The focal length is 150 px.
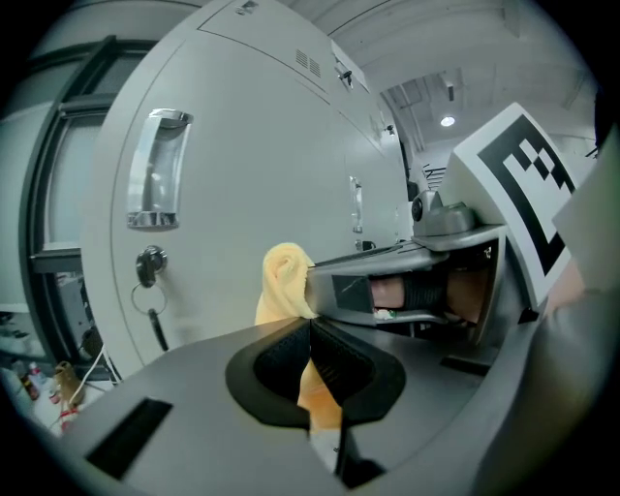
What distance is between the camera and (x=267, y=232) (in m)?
0.152

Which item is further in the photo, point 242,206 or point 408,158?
point 408,158

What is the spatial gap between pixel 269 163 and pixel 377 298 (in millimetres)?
165

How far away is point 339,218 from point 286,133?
0.149 metres

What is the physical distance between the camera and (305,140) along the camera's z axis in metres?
0.183

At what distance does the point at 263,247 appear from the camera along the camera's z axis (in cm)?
14.9

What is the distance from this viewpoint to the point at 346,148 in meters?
0.252

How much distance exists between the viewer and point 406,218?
0.600 meters

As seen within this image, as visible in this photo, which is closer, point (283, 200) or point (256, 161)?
point (256, 161)

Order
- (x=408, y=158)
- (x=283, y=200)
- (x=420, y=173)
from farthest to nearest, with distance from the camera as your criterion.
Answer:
1. (x=408, y=158)
2. (x=420, y=173)
3. (x=283, y=200)

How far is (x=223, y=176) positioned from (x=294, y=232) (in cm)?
9.9

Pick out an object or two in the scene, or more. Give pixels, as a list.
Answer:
- key (149, 262)

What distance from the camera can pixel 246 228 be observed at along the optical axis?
13.6 cm

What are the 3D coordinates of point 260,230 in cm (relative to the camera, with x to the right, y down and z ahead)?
(-5.0, -1.6, 14.6)

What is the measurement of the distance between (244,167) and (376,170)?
1.160 feet

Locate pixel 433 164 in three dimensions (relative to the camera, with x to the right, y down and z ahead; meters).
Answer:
(4.753, -3.104, 4.169)

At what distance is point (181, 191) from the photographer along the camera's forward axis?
9.5 cm

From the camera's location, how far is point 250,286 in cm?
14.0
